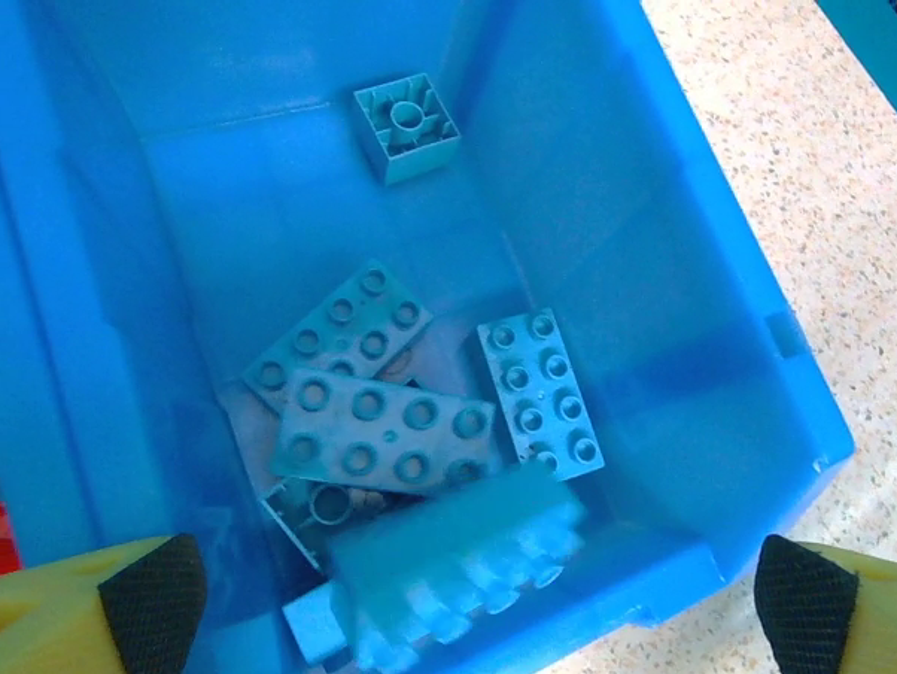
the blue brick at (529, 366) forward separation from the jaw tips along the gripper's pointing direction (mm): 125
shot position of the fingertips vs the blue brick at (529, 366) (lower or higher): lower
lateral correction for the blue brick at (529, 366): right
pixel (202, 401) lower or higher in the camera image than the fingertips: higher
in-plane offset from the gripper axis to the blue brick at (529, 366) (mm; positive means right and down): (18, 29)
